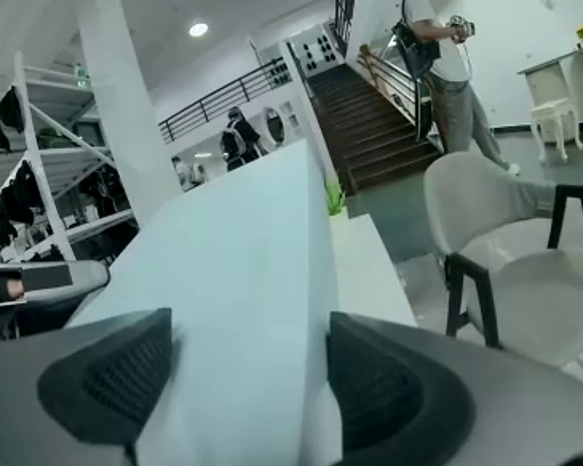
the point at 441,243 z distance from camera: 2 ft
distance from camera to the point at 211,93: 20 ft
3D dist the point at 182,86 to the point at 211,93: 3 ft
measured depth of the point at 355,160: 11 ft
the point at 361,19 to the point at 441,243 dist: 15 ft
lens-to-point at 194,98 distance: 21 ft
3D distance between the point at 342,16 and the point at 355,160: 14 ft
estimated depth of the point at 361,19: 11 ft
